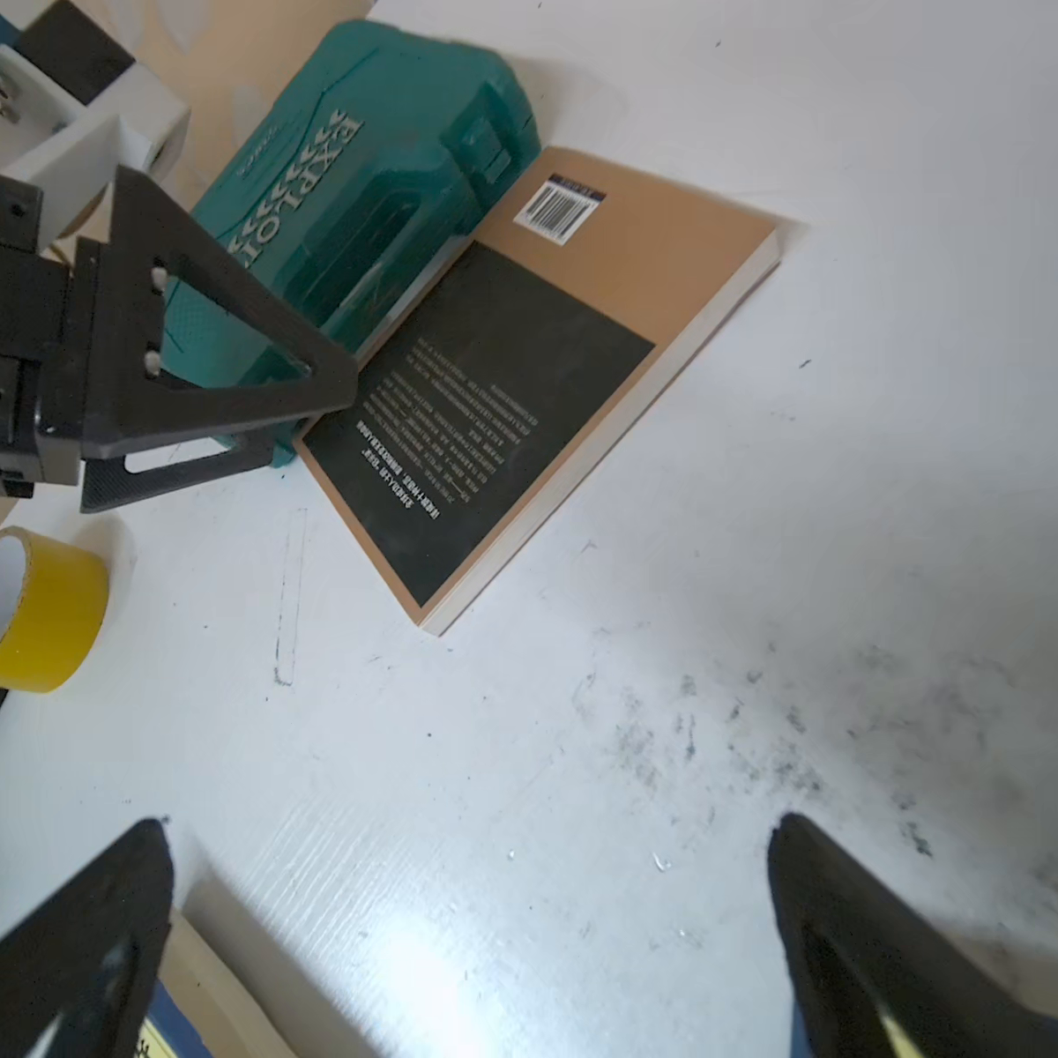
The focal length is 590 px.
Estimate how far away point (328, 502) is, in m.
0.325
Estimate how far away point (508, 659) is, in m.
0.244
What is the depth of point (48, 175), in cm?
19.8
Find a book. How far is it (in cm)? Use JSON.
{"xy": [604, 270], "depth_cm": 27.0}
